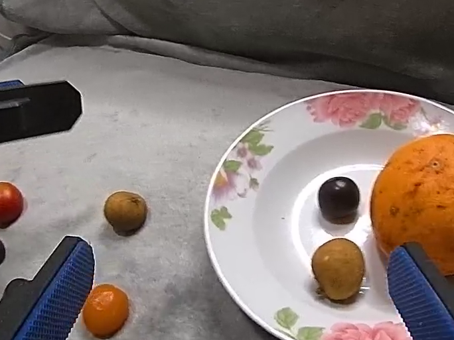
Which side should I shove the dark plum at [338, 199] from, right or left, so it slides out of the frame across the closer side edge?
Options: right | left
left

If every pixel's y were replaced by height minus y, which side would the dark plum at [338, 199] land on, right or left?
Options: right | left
right

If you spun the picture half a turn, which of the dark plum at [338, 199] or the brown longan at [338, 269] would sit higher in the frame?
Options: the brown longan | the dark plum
the brown longan

